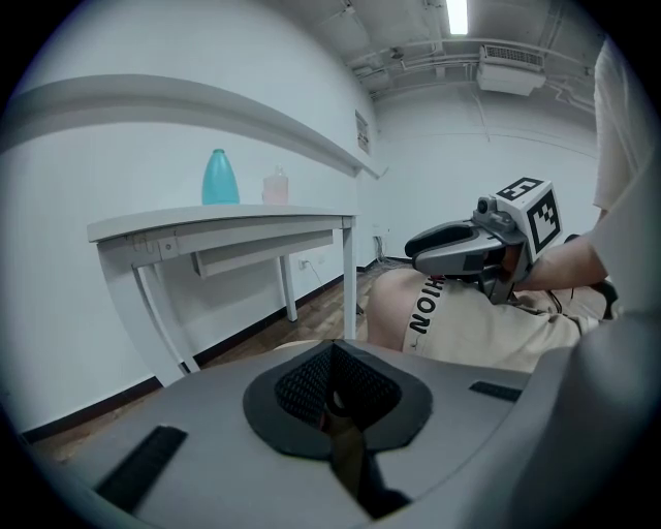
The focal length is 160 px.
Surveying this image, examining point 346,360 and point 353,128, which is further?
point 353,128

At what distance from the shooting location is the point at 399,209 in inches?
96.08

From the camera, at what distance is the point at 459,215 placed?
194.0 centimetres

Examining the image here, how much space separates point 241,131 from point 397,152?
2.488 m

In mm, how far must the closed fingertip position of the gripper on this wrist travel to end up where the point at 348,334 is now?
844

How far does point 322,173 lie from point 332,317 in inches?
54.25

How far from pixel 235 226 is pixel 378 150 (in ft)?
9.918

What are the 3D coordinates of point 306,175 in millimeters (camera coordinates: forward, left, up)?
(1255, 219, 796)

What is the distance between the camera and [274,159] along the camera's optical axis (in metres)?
0.963

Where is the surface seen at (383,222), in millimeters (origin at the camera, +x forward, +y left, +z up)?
(2630, -932, 754)

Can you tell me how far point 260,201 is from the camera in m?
0.945

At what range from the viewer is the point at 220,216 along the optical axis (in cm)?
23.2

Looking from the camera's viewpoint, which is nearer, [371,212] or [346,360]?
[346,360]

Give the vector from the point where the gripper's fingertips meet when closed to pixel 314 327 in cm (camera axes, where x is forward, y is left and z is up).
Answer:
(103.0, 13.4, -42.0)

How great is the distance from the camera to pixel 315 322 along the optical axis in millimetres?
1188

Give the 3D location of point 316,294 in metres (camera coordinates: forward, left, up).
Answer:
(1.585, 0.149, -0.309)

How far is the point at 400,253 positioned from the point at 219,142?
277.2 centimetres

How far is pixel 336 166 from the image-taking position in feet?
5.246

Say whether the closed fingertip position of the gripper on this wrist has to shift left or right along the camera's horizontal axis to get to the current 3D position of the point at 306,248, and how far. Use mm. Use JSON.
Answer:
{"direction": "left", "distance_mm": 99}

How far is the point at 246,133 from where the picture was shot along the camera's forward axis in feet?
2.437

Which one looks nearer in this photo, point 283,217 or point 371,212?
point 283,217

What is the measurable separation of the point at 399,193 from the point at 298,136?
6.316 feet

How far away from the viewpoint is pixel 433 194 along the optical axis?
208.1 centimetres

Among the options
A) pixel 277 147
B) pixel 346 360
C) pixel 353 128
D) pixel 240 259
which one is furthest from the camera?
pixel 353 128

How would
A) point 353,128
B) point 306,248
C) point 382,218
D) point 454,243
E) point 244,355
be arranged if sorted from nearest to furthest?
point 454,243
point 306,248
point 244,355
point 353,128
point 382,218

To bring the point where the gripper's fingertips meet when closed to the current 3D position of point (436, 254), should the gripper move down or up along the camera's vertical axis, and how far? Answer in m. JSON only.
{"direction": "up", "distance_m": 0.065}

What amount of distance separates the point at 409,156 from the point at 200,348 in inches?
133.57
